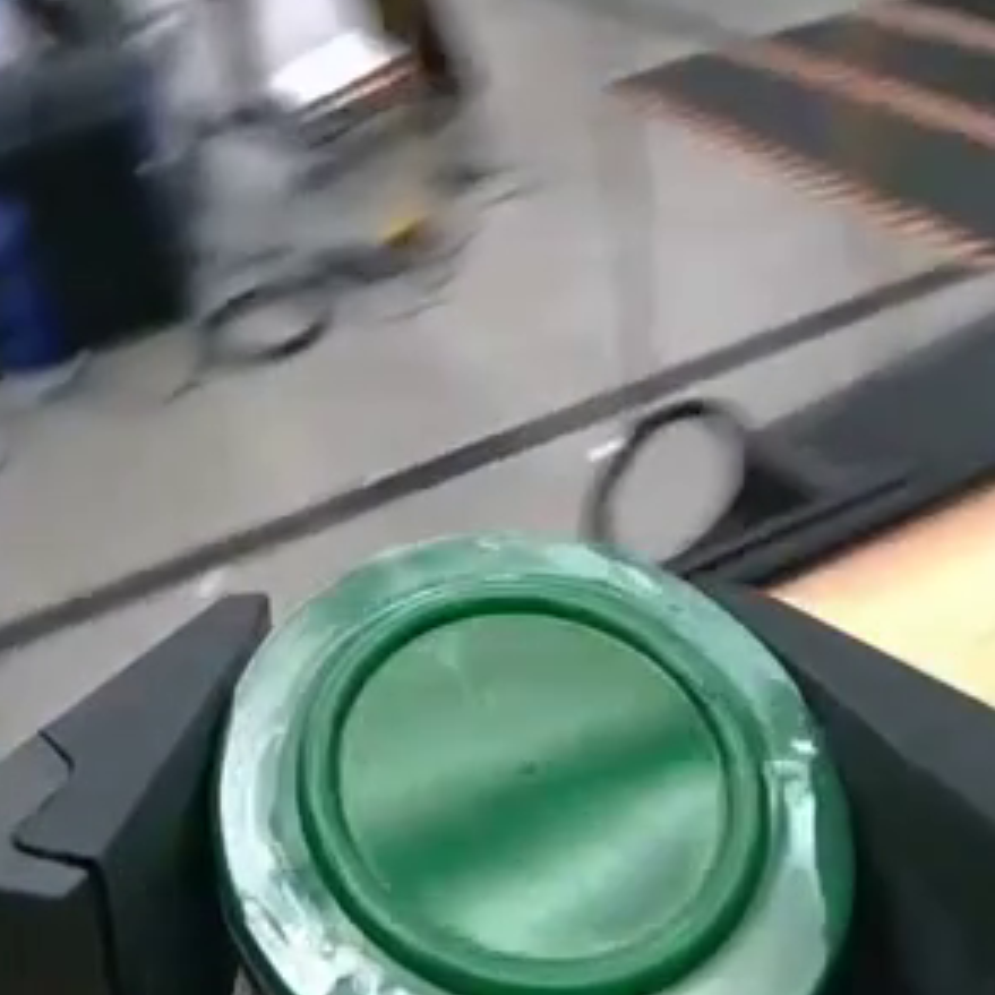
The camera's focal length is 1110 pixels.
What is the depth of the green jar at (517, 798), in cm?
7.6
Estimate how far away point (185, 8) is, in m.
3.429
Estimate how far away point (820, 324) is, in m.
2.178
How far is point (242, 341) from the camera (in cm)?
238.9
